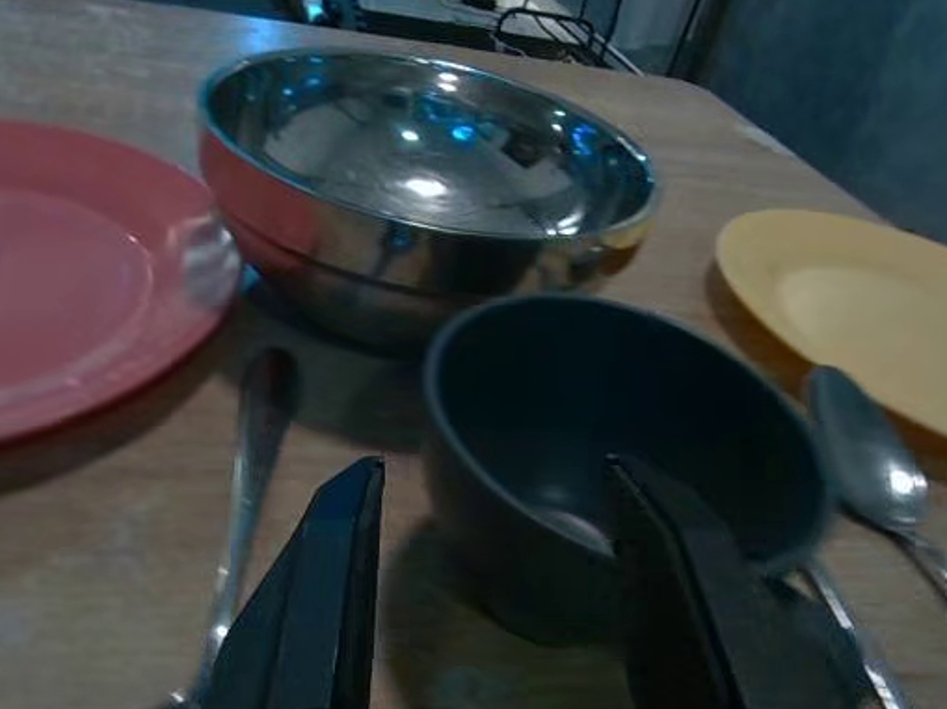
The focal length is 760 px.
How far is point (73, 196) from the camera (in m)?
0.319
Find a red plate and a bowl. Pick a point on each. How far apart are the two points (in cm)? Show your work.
Red plate: at (13, 270), depth ≈ 27.5 cm
Bowl: at (399, 190), depth ≈ 32.2 cm
Offset in the image plane ≈ 14.6 cm
Depth offset = 32.2 - 27.5 = 4.7 cm
Distance = √(offset in the image plane² + depth offset²) = √(14.6² + 4.7²) = 15.3 cm
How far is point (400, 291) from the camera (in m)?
0.244
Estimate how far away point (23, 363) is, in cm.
23.2
